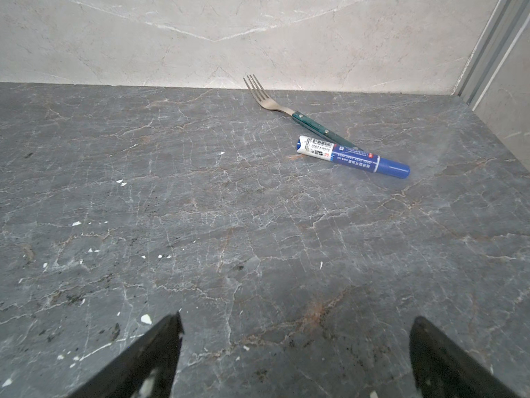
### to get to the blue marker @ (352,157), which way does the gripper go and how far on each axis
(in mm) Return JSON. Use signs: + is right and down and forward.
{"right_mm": 67, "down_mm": -3, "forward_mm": 192}

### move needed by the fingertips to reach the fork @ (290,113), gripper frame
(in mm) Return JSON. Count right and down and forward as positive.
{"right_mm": -4, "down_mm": -32, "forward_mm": 290}

